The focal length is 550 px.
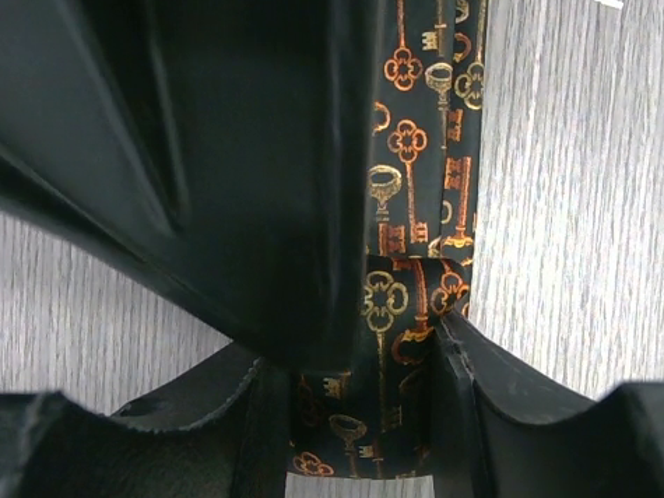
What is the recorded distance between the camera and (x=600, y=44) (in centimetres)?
14.6

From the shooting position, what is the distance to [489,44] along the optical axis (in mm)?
147

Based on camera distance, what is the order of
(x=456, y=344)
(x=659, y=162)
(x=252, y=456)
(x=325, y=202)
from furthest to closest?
(x=659, y=162) > (x=456, y=344) > (x=252, y=456) > (x=325, y=202)

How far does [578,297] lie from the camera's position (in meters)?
0.150

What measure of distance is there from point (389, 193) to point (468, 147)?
0.97 inches

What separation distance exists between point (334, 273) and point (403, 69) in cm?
8.9

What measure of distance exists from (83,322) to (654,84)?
17.4cm

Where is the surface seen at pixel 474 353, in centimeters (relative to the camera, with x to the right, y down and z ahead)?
(2.6, 1.9, 10.0)

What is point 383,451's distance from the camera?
0.135 metres

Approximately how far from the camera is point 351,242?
66 mm

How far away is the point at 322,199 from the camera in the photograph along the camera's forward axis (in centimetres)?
6.2

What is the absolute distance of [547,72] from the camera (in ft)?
0.484

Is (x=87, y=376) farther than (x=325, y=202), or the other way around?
(x=87, y=376)

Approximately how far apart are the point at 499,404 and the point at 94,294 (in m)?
0.124

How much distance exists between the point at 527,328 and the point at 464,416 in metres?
0.076

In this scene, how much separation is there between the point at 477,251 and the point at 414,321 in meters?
0.031

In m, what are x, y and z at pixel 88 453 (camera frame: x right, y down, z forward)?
(-0.018, 0.015, 0.042)

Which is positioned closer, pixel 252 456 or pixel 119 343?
pixel 252 456

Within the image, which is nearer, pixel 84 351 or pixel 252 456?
pixel 252 456

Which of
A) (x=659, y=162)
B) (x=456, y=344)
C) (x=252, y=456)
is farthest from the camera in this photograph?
(x=659, y=162)

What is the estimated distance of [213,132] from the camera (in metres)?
0.058

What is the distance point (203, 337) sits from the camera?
15.7cm

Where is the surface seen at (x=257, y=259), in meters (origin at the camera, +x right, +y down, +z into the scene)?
(-0.009, 0.001, 0.069)
